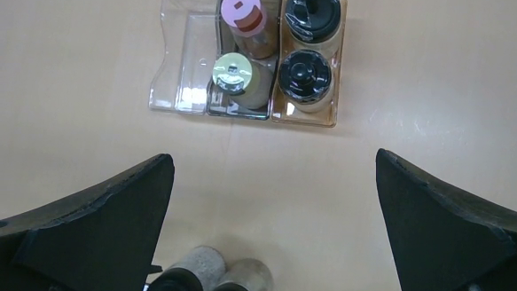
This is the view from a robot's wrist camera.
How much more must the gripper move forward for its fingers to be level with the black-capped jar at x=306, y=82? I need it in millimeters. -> 176 mm
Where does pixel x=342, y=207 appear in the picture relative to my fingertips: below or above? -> below
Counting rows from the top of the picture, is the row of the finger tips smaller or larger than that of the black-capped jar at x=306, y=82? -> larger
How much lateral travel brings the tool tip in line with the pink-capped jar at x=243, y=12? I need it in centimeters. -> 4.1 cm to the left
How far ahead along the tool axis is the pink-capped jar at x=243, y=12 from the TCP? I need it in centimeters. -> 26.1 cm
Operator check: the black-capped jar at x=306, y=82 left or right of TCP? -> right
